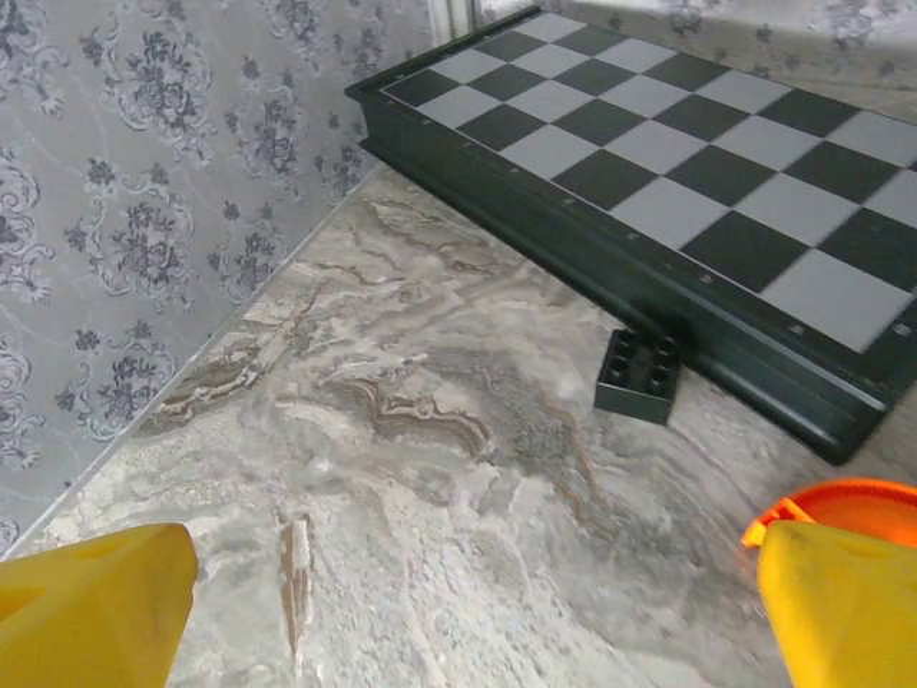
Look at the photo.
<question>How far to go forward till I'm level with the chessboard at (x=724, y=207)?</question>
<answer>19.7 centimetres along the approach axis.</answer>
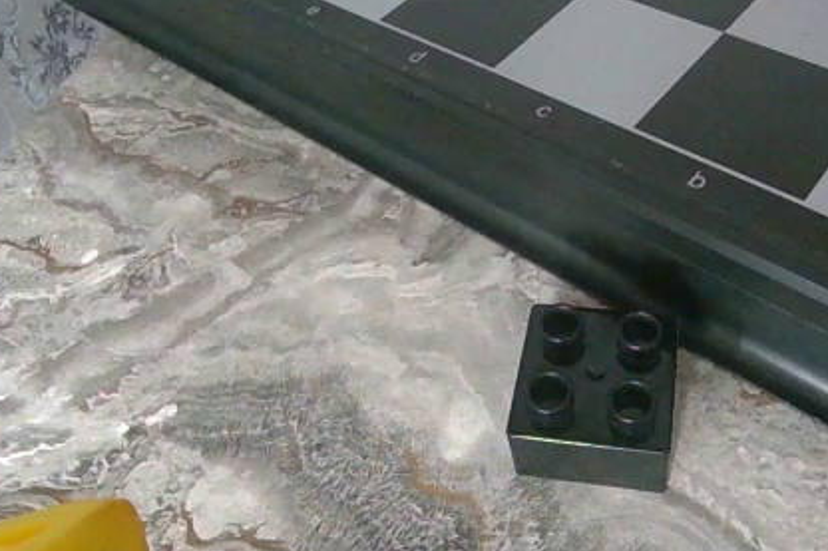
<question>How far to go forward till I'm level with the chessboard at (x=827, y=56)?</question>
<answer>11.3 centimetres along the approach axis.</answer>
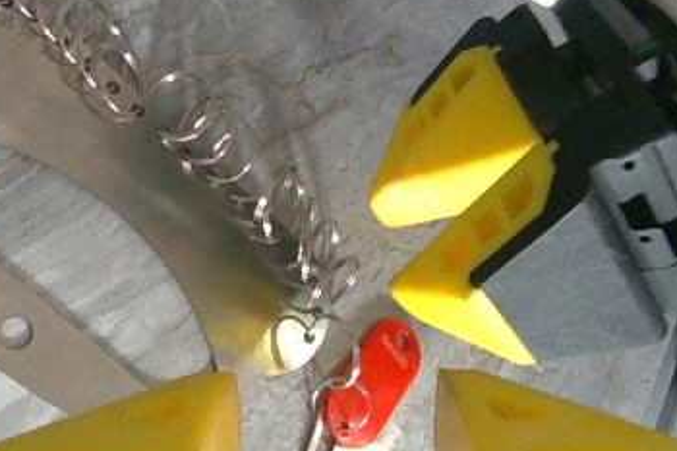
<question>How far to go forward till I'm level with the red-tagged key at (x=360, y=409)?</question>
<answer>10.9 centimetres along the approach axis.</answer>
